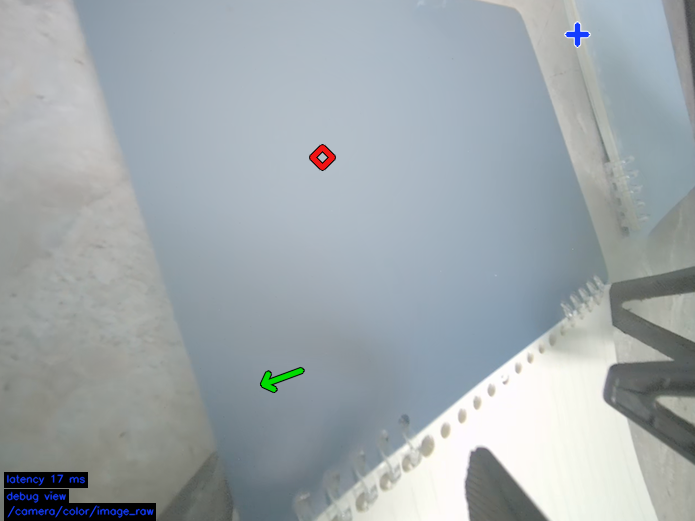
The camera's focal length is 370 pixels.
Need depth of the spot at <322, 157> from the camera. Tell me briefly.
12.1 centimeters or so.
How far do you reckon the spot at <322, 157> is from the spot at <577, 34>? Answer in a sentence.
It comes to 21.9 centimeters.
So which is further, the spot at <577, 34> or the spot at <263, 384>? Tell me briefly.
The spot at <577, 34>, I'd say.
